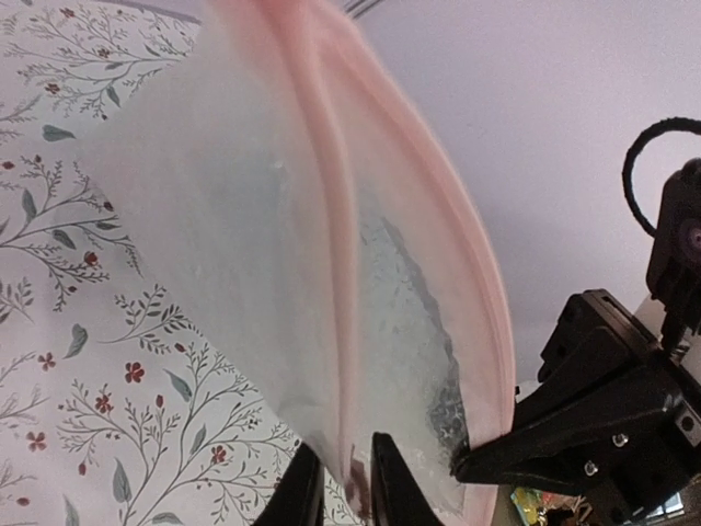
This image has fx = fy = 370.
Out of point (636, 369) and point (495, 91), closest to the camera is point (636, 369).
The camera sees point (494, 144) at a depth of 25 in.
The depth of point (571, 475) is 5 in.
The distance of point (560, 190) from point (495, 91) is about 9 in.
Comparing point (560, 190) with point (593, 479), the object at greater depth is point (560, 190).
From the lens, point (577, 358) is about 5 in away.
